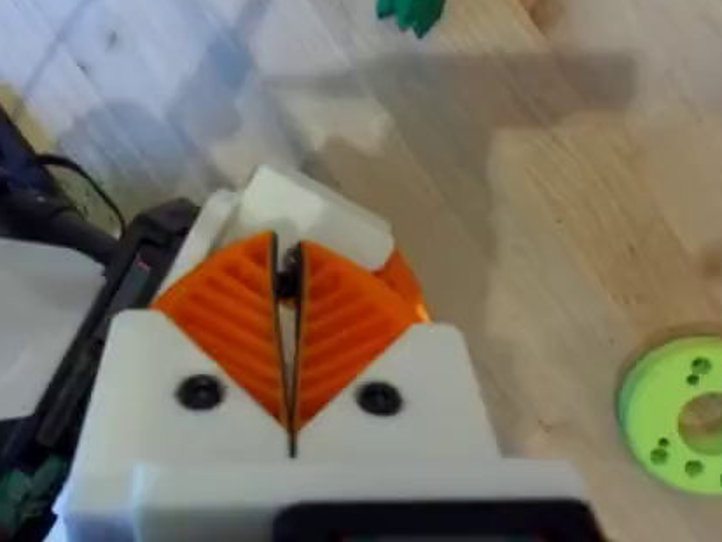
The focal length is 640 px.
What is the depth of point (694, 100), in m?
0.339
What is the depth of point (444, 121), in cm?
36.4
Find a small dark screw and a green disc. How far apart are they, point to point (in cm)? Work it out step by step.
Small dark screw: pixel (200, 392), depth ≈ 14.1 cm
Green disc: pixel (717, 460), depth ≈ 35.3 cm
Difference across the image ≈ 27.7 cm
Depth difference = 35.3 - 14.1 = 21.2 cm
Distance = sqrt(difference across the image^2 + depth difference^2) = sqrt(27.7^2 + 21.2^2) = 34.9 cm
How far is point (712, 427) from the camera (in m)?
0.368
